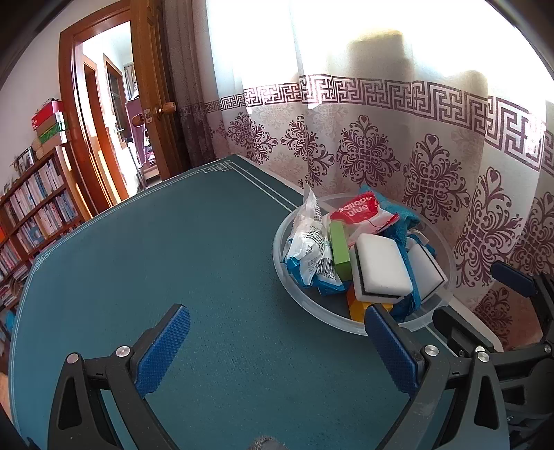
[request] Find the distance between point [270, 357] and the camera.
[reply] The depth is 0.181 metres.
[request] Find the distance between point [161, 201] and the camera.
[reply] The depth is 0.436 metres.
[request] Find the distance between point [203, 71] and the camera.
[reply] The depth is 0.632 metres.
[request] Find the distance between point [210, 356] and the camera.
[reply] The depth is 0.183 metres.
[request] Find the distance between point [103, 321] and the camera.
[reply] The depth is 0.208 metres.
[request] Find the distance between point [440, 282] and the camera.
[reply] The depth is 0.166 metres.
